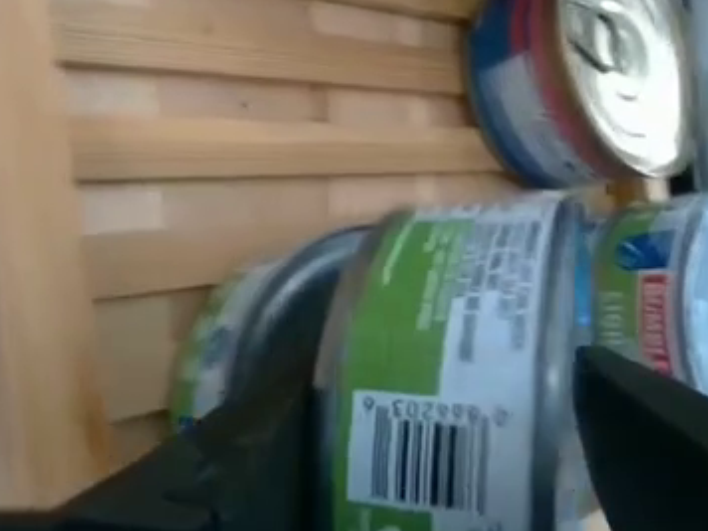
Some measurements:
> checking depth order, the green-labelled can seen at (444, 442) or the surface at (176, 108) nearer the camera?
The green-labelled can seen at (444, 442)
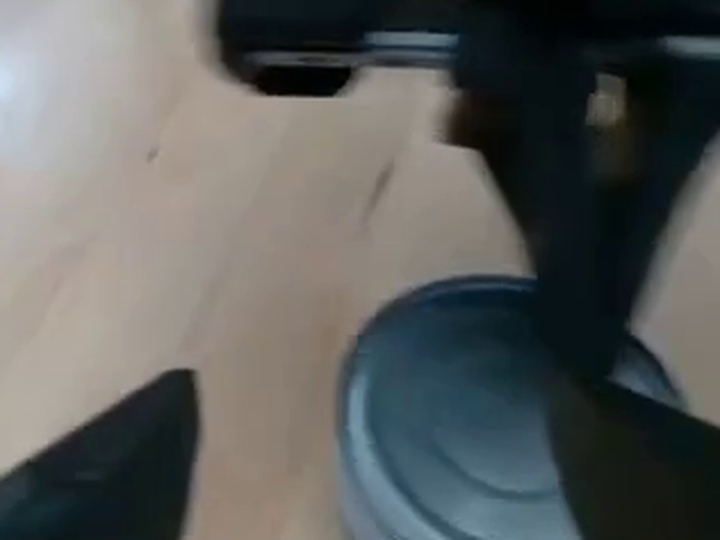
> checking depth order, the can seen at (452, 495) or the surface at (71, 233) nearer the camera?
The can seen at (452, 495)
